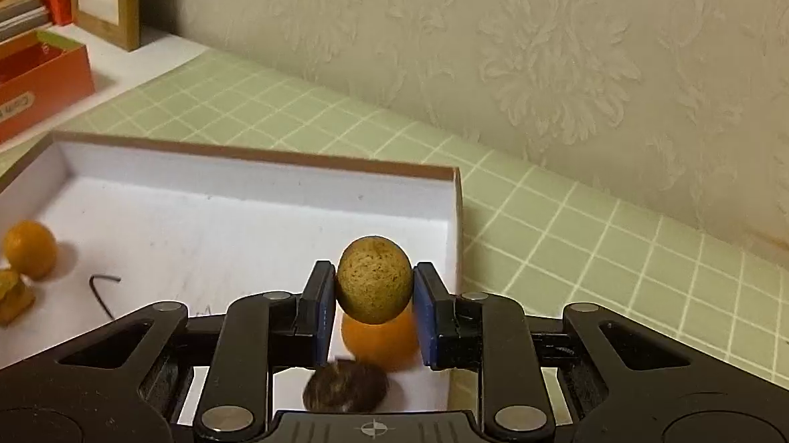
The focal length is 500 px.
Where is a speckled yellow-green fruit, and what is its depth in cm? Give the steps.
Location: (373, 270)
Endpoints: (374, 236), (374, 323)
Size in pixels = 323 - 236 = 87 px
Actual size ~ 2.4 cm
Distance = focal length * actual size / size in pixels = 500 * 2.4 / 87 = 13.8 cm
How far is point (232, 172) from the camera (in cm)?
34.4
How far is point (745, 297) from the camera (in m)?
0.263
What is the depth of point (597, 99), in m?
0.361
